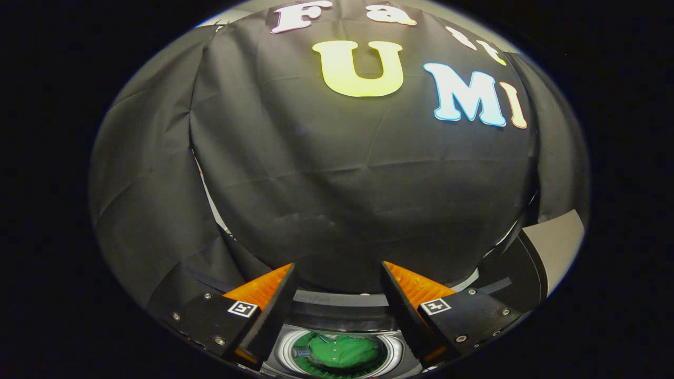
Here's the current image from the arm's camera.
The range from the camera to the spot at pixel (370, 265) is 71.8cm.
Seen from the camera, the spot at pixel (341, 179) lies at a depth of 57.0cm.
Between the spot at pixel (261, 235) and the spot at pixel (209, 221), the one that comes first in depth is the spot at pixel (209, 221).
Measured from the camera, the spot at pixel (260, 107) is 43.7cm away.
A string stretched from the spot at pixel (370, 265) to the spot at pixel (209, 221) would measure 69.4cm.
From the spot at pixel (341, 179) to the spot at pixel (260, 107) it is 39.2cm.
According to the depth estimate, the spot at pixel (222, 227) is 54.4cm from the camera.
